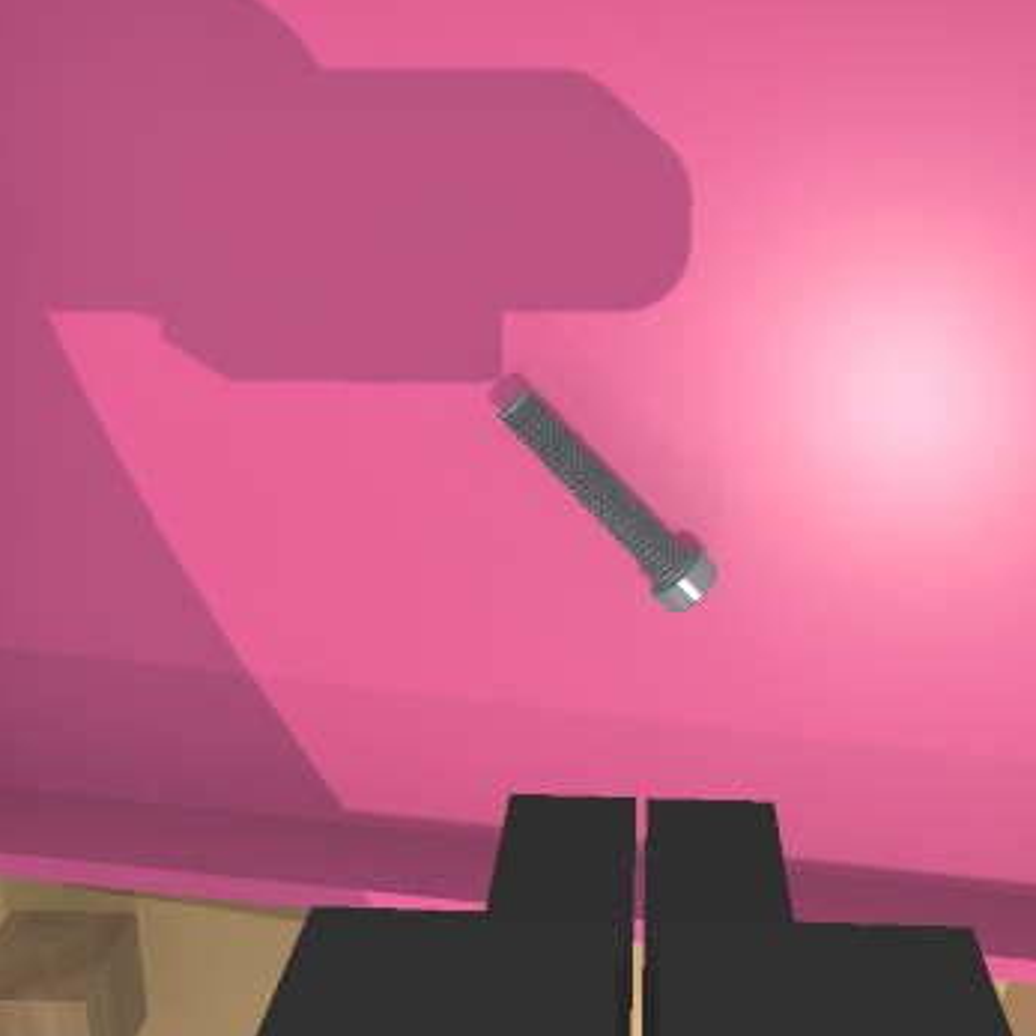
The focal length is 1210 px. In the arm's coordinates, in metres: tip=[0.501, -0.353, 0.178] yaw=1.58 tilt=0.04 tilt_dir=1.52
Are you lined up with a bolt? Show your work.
Bolt: at (613, 506)
Spot straight below the gripper: (623, 496)
Gap right in the image ≈ -0.002 m
Gap up in the image ≈ -0.001 m
Image right, in the arm's axes = (cos(yaw), sin(yaw)) = (cos(1.58), sin(1.58)) = (-0.009, 1.000)
Image up, in the arm's axes = (-sin(yaw), cos(yaw)) = (-1.000, -0.009)
Move = gap right × image right + gap up × image up = -0.002 × (-0.009, 1.000) + (-0.001) × (-1.000, -0.009) = (0.001, -0.002) m
Goal = tip + move = (0.501, -0.353) + (0.001, -0.002) = (0.502, -0.355) m
Length of the move = √(0.001² + (-0.002)²) = 0.002 m
Lined up (within 0.02 m)? 0.002 < 0.02, so yes
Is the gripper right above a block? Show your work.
Block: at (49, 1010)
Spot straight below the gripper: (623, 496)
Gap right in the image ≈ -0.109 m
Gap up in the image ≈ -0.098 m
Image right, in the arm's axes = (cos(yaw), sin(yaw)) = (cos(1.58), sin(1.58)) = (-0.009, 1.000)
Image up, in the arm's axes = (-sin(yaw), cos(yaw)) = (-1.000, -0.009)
Move = gap right × image right + gap up × image up = -0.109 × (-0.009, 1.000) + (-0.098) × (-1.000, -0.009) = (0.099, -0.108) m
Goal = tip + move = (0.501, -0.353) + (0.099, -0.108) = (0.600, -0.461) m
Length of the move = √(0.099² + (-0.108)²) = 0.147 m
Lined up (within 0.02 m)? 0.147 ≥ 0.02, so no
